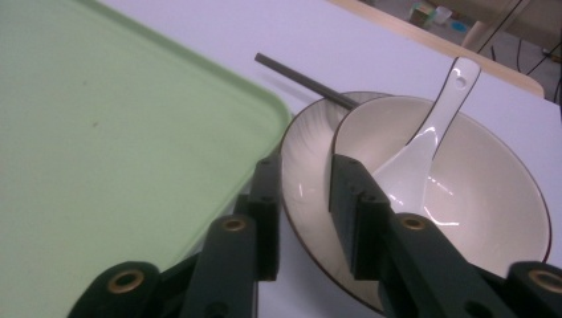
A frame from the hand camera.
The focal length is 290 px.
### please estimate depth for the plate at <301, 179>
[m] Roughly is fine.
0.20

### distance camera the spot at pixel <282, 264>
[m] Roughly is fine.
0.18

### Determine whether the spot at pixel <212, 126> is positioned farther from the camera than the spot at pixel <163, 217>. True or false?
true

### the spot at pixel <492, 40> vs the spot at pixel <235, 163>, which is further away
spot at pixel <492, 40>

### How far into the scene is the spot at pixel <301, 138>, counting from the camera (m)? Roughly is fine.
0.21

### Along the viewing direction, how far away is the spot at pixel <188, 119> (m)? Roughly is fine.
0.23

